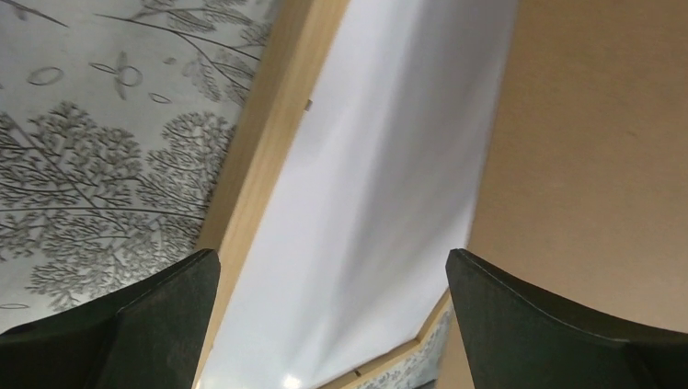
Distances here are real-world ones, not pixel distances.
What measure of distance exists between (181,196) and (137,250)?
2.5 cm

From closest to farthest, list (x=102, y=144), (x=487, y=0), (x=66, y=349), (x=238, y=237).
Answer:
(x=66, y=349), (x=102, y=144), (x=238, y=237), (x=487, y=0)

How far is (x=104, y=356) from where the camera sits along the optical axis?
0.07 meters

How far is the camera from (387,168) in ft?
0.69

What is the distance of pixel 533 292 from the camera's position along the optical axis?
0.322 ft

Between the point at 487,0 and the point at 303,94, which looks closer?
the point at 303,94

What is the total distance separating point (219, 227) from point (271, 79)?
61 mm

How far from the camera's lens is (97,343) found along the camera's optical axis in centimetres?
7.3

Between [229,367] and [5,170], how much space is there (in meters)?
0.15

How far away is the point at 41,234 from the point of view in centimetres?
11.7

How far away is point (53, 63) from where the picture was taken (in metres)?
0.10

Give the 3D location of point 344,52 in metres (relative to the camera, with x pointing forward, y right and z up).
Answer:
(0.150, 0.000, 0.053)

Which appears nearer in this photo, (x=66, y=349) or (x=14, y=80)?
(x=66, y=349)

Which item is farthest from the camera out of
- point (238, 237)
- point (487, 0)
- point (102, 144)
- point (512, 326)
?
point (487, 0)

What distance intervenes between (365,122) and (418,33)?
4.4 centimetres

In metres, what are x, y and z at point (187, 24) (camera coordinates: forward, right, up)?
(0.116, -0.046, 0.050)

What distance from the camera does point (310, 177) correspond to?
0.18 meters

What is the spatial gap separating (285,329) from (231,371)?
0.118 ft

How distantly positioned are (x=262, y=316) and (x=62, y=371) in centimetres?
14.8

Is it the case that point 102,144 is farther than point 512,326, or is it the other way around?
point 102,144

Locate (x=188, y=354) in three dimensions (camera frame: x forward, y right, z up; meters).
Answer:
(0.117, -0.047, -0.048)

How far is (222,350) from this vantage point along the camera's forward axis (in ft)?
0.65

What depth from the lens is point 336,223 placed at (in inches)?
8.04
